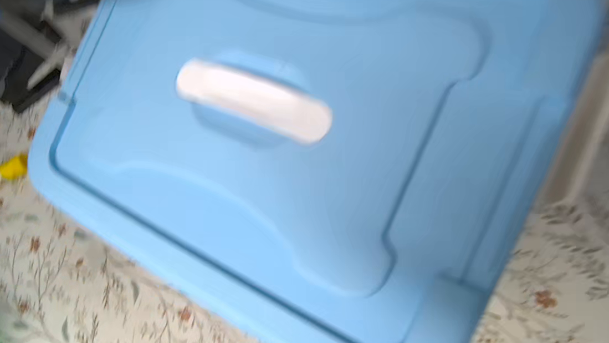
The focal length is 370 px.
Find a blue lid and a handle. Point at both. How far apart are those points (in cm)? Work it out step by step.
Blue lid: at (342, 242), depth ≈ 20.2 cm
Handle: at (261, 100), depth ≈ 22.9 cm
Offset across the image ≈ 9.1 cm
Depth offset = 22.9 − 20.2 = 2.7 cm
Distance = √(offset across the image² + depth offset²) = √(9.1² + 2.7²) = 9.5 cm
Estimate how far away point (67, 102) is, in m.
0.29
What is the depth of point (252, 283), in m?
0.22
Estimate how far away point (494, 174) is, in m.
0.18
